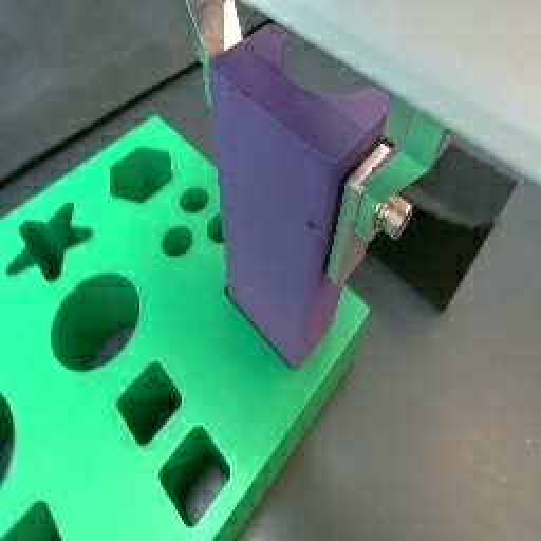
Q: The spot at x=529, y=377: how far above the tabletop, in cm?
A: 0.0 centimetres
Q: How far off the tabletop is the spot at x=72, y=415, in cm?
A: 4.9 centimetres
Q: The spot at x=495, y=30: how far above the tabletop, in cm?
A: 19.5 centimetres
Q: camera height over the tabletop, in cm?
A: 22.3 centimetres
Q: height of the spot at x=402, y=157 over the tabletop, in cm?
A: 16.1 centimetres
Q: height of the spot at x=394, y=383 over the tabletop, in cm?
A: 0.0 centimetres
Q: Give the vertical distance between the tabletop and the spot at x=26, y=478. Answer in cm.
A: 4.9 centimetres
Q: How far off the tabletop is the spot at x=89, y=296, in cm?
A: 3.7 centimetres
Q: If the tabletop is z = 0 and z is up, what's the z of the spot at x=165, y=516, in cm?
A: 4.9 centimetres
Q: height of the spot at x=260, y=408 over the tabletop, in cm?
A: 4.8 centimetres
